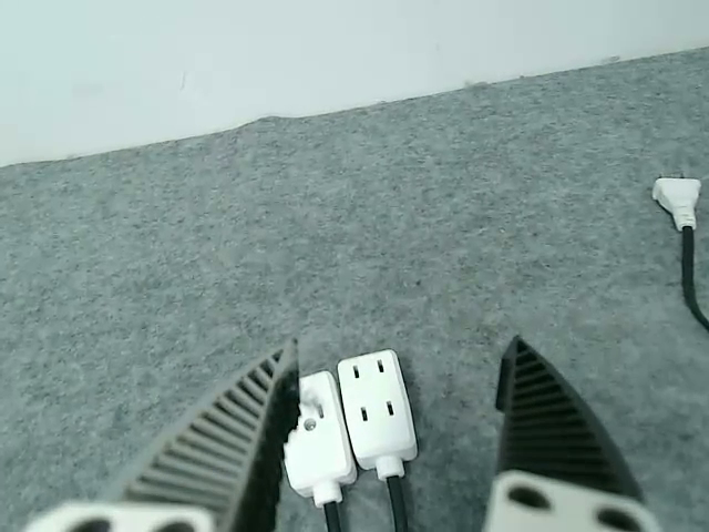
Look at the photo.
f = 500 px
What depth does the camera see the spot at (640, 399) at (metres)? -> Around 0.225 m
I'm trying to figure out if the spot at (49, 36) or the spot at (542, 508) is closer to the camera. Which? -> The spot at (542, 508)
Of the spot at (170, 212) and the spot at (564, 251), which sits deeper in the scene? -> The spot at (170, 212)
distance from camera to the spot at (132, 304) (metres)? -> Around 0.318 m
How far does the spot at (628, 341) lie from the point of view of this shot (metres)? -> Around 0.246 m
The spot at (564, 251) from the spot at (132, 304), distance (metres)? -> Around 0.267 m
